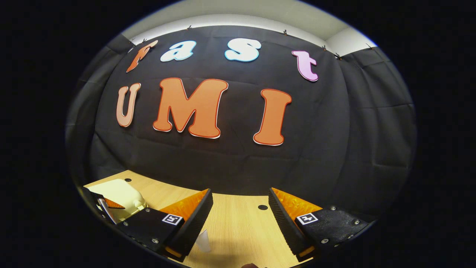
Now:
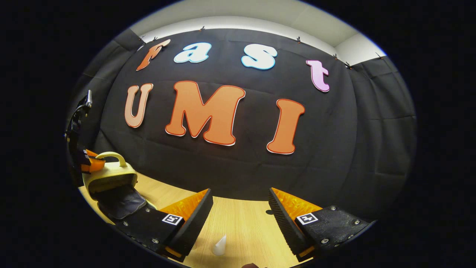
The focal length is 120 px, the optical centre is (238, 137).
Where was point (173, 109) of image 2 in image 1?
[159, 106]
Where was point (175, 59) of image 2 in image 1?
[162, 58]
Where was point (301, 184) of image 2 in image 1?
[294, 177]
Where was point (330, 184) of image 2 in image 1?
[325, 177]
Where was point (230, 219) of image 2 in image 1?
[220, 215]
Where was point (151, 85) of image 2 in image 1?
[139, 85]
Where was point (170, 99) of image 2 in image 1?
[157, 97]
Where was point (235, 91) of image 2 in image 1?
[218, 83]
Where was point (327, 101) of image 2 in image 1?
[316, 91]
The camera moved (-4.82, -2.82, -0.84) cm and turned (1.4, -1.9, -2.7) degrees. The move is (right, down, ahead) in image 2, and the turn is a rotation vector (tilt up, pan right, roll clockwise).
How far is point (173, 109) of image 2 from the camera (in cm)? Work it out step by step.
In image 1: (159, 106)
Lens distortion: too large to triangulate
Depth by eye: about 51.7 cm
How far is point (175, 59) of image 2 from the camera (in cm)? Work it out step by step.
In image 1: (162, 58)
Lens distortion: too large to triangulate
Depth by eye: about 48.9 cm
